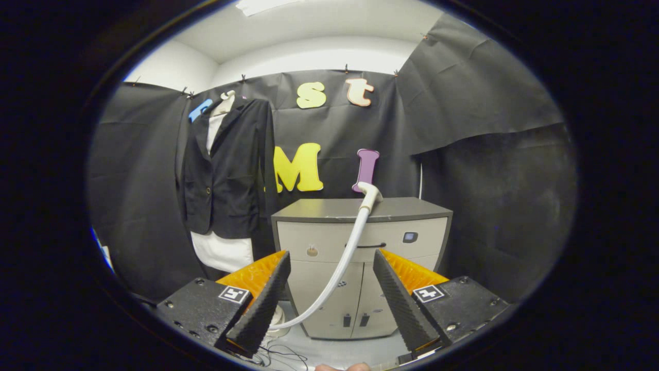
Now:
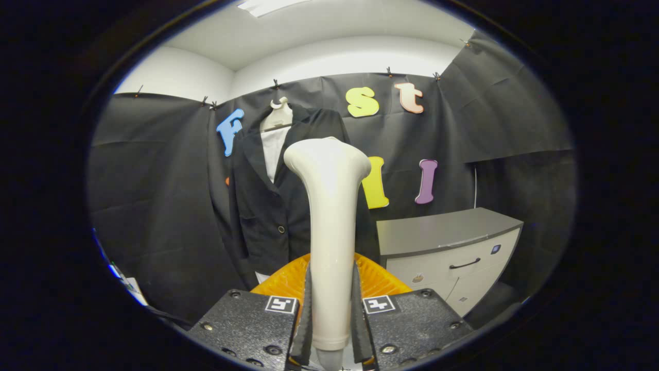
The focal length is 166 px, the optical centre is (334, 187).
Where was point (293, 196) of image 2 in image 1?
[219, 164]
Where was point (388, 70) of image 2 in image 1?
[346, 67]
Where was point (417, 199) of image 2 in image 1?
[354, 186]
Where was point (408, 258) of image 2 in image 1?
[293, 225]
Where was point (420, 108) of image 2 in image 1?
[367, 101]
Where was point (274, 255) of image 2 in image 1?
[202, 213]
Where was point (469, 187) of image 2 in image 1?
[413, 180]
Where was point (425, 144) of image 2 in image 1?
[367, 135]
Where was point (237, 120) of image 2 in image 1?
[205, 108]
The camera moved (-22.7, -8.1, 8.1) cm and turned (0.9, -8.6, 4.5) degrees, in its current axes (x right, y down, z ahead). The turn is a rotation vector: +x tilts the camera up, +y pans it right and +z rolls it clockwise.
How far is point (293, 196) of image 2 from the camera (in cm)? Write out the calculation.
In image 1: (219, 164)
Lens distortion: too large to triangulate
Depth by eye ≈ 46.4 cm
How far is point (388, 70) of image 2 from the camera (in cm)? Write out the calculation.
In image 1: (346, 67)
Lens distortion: too large to triangulate
Depth by eye ≈ 79.5 cm
